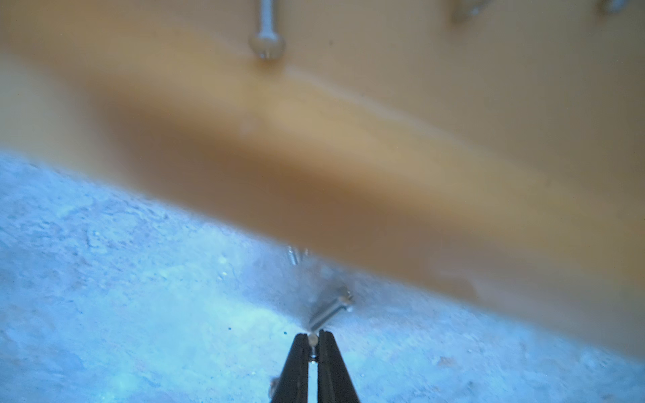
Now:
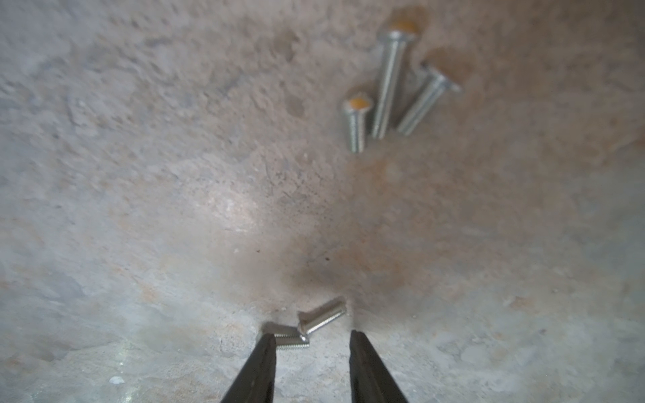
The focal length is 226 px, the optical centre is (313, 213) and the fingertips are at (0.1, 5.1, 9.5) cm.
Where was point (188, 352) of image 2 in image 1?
out of view
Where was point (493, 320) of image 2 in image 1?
[428, 376]
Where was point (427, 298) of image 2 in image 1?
[370, 360]
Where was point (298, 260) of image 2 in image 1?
[262, 334]
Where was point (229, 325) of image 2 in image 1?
[208, 388]
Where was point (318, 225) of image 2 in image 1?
[275, 309]
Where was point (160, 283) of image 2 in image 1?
[149, 355]
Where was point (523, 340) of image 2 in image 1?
[456, 391]
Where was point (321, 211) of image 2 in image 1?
[277, 298]
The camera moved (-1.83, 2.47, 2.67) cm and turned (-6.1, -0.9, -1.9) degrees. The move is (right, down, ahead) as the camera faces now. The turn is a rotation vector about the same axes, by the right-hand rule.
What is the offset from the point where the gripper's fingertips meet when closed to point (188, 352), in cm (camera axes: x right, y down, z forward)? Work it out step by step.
Same point in image 1: out of view, so can't triangulate
Estimated depth: about 11.4 cm
Right of the camera: about -6.2 cm
Down from the camera: about 6.5 cm
From the fingertips = (right, down, depth) - fingertips = (-6.2, 6.5, 11.4) - (0.1, 5.1, 9.5) = (-6.3, 1.4, 1.9) cm
Would closing now pinch that exact spot? no
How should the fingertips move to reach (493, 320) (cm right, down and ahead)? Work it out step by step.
Same point in image 1: (428, 376)
Lens distortion: small
Corrected for the turn = (428, 376) rotated by (6.1, 0.9, 1.9) degrees = (420, 346)
Disparity in x = 420 - 493 = -73 px
Pixels from centre = 420 - 313 = 107 px
Depth = (focal length * move right - pixels from centre * move ahead) / disparity = (226 * (-1.83) - 107 * 2.67) / (-73) = (-413.58 - 285.69) / (-73) = -699.27 / (-73) = 9.6 cm
Right of the camera: about 7.7 cm
Down from the camera: about 4.2 cm
From the fingertips = (right, down, depth) - fingertips = (7.7, 4.2, 9.6) - (0.1, 5.1, 9.5) = (7.6, -0.9, 0.1) cm
Would closing now pinch that exact spot? no
